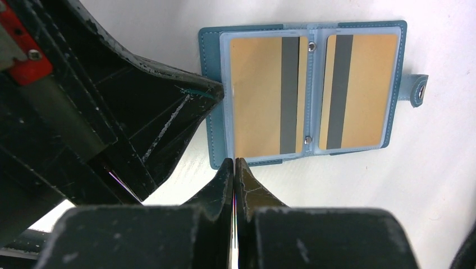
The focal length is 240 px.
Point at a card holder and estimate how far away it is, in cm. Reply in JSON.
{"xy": [310, 75], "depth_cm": 17.4}
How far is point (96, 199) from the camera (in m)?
0.081
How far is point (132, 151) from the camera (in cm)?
10.1
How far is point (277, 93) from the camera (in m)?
0.173
